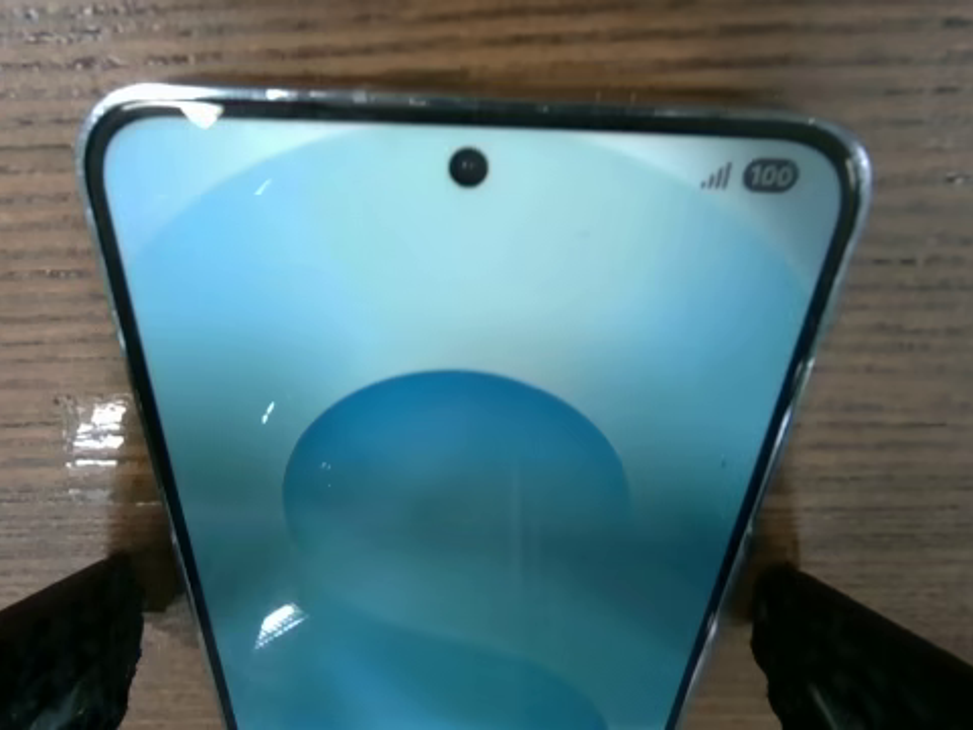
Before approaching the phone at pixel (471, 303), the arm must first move 0.1 in right and 1.9 in up.
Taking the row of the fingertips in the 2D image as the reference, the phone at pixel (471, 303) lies above it.
